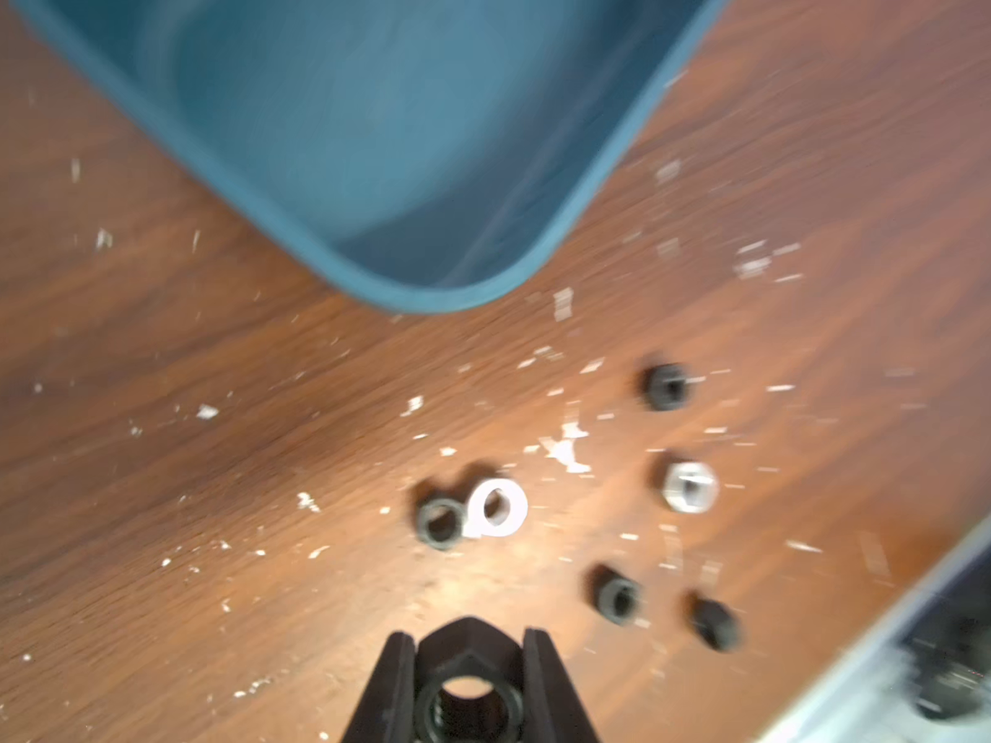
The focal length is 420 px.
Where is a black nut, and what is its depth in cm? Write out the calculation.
Pixel: (664, 385)
Opposite edges: (666, 364), (666, 410)
Apparent size = 410 - 364 = 46 px
Physical size ≈ 2.1 cm
Depth = focal length × physical size / apparent size = 420 × 2.1 / 46 = 19.2 cm
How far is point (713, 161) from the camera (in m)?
0.226
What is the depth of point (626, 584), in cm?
20.2
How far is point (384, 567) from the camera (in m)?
0.182
